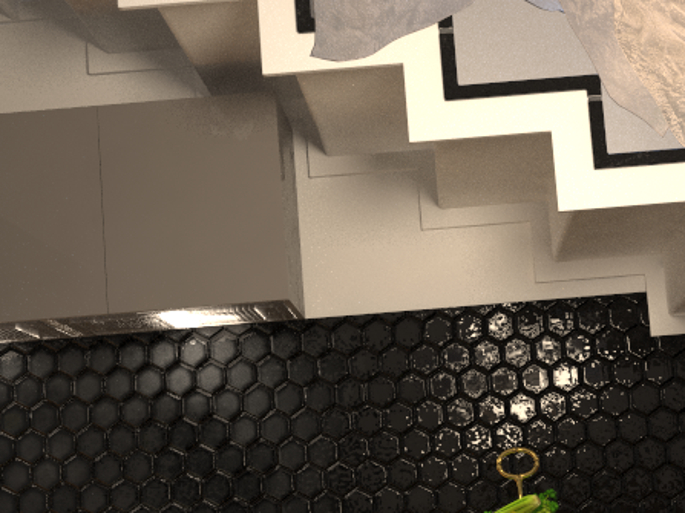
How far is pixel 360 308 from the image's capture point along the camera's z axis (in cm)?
368

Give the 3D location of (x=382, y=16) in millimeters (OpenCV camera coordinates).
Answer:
(42, -243, 1402)

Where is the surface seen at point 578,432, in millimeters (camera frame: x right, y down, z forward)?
(626, 466, 3544)

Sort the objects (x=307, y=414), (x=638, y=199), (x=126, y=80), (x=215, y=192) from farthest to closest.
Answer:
1. (x=126, y=80)
2. (x=307, y=414)
3. (x=215, y=192)
4. (x=638, y=199)

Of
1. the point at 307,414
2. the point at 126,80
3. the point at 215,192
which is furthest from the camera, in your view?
the point at 126,80

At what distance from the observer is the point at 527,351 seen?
3.60m

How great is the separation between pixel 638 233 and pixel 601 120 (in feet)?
1.97

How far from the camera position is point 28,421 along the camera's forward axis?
3680 mm

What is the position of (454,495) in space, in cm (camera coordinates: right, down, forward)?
(30, 63, 354)

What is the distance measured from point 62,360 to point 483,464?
3.83 feet

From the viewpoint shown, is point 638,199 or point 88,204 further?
point 88,204

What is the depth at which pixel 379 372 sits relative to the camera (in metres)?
3.62

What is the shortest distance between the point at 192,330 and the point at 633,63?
2.62 metres

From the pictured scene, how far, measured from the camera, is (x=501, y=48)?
3777mm

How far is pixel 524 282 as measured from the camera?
3.65 meters

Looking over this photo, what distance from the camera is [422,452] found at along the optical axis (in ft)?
11.7

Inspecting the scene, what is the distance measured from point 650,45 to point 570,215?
6.16 feet

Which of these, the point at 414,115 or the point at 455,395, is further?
the point at 455,395

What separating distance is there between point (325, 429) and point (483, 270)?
60cm

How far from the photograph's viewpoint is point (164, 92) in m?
3.84

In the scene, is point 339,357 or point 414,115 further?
point 339,357

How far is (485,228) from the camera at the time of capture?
3686 millimetres

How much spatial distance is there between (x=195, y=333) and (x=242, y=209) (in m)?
0.47
